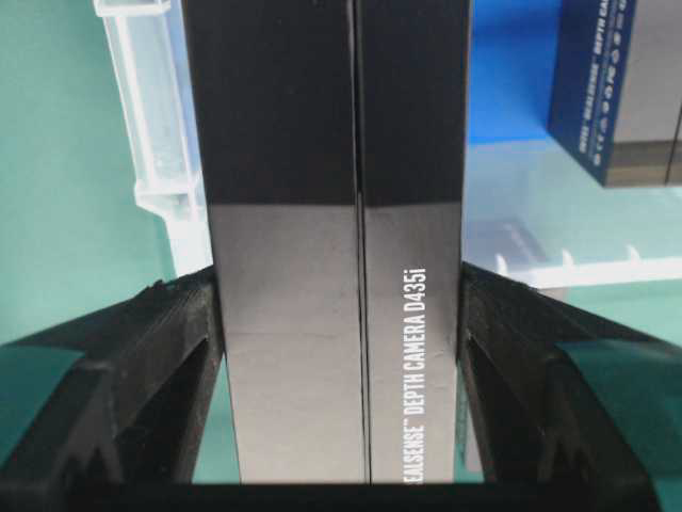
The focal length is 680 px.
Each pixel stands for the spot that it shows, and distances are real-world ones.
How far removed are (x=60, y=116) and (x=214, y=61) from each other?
32.7 centimetres

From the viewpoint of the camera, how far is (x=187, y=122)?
0.267 m

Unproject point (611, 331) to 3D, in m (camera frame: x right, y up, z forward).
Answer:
(0.046, -0.013, 0.111)

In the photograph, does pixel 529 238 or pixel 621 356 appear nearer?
pixel 621 356

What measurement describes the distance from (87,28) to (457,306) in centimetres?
33.1

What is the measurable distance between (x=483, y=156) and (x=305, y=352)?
0.950ft

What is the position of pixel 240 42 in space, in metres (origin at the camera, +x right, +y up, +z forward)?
(-0.017, 0.040, 0.130)

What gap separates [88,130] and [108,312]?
1.095ft

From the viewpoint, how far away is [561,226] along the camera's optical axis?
13.72 inches

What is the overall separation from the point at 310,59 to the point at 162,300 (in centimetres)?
5.4

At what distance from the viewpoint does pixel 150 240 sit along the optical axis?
18.23 inches

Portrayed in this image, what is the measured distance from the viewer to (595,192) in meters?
0.373

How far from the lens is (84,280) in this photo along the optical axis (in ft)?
1.559

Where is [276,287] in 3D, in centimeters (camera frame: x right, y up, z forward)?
(-1.2, -0.8, 14.8)

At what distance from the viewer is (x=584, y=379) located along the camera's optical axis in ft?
0.306

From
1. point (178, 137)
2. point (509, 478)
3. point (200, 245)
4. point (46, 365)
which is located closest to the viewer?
point (46, 365)

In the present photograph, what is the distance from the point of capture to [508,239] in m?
0.342

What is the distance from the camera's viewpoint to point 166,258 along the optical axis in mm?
470

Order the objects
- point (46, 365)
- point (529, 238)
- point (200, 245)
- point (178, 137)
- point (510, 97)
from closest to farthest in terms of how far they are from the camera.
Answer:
point (46, 365)
point (178, 137)
point (200, 245)
point (529, 238)
point (510, 97)

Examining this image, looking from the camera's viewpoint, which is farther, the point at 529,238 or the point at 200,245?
the point at 529,238

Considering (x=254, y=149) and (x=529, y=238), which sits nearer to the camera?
(x=254, y=149)

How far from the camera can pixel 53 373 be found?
9.4 cm

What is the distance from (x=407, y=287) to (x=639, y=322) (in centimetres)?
43.9
